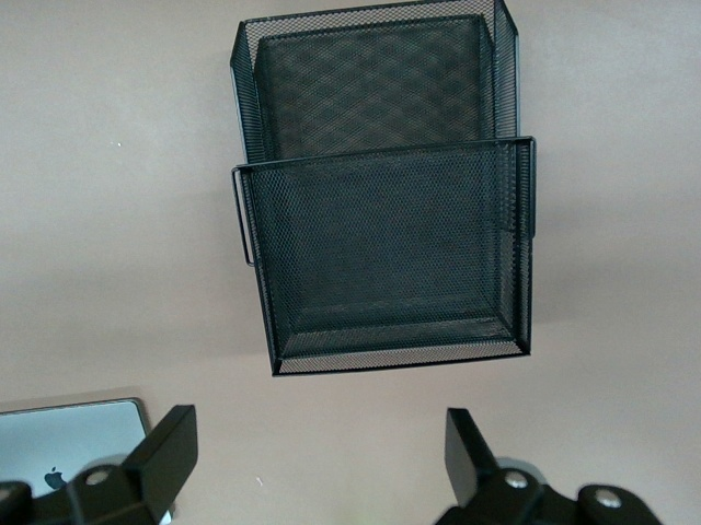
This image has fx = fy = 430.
what's the in-plane offset to the basket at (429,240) from the tool tip's line
A. right 108 millimeters, up 48 millimeters B. left 108 millimeters, down 48 millimeters C. right 108 millimeters, down 48 millimeters D. left 108 millimeters, up 48 millimeters

A

how far forward along the approach axis is the basket relative to the finger tips
A. 1203 millimeters B. 660 millimeters C. 362 millimeters

C

